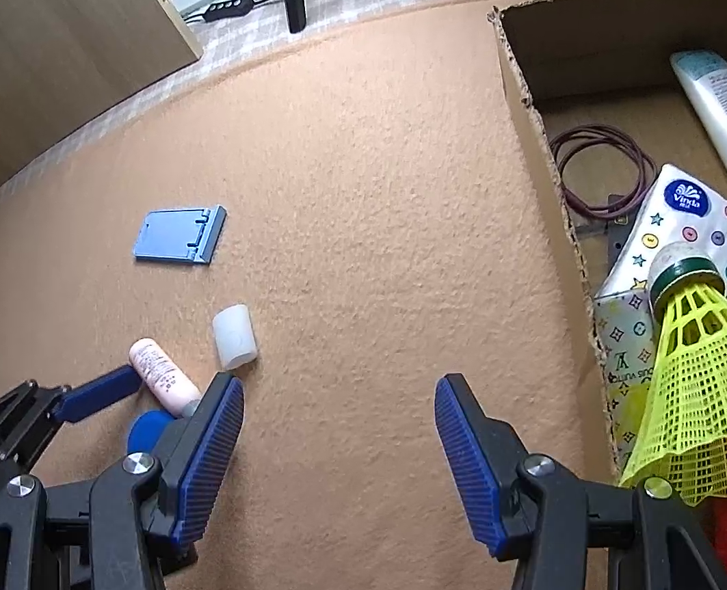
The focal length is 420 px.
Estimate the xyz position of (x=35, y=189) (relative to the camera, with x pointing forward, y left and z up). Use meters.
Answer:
(0.398, 0.411, 0.127)

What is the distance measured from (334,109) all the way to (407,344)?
6.15 inches

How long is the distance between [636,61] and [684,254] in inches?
5.00

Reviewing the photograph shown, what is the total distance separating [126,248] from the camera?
27.6 centimetres

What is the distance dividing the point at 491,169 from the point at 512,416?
11.7 cm

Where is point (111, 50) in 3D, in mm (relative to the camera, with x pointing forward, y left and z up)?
(319, 255, 247)

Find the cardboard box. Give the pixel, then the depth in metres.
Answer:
[524,87], 0.128 metres

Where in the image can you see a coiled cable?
[602,169]

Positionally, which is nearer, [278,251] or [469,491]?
[469,491]

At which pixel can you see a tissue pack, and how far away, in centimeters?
(684,223), 11.9 centimeters

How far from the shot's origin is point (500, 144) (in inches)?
7.80

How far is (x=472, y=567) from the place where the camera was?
142mm

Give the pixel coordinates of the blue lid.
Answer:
(148, 432)

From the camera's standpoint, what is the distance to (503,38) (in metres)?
0.137

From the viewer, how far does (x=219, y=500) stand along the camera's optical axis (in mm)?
186

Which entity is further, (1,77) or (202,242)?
(1,77)

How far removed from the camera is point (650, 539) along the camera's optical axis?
54 millimetres

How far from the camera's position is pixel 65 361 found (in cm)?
26.6

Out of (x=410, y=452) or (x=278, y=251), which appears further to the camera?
(x=278, y=251)

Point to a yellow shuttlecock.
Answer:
[712,381]

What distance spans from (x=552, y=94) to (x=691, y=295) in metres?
0.135

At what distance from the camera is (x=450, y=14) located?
245 millimetres
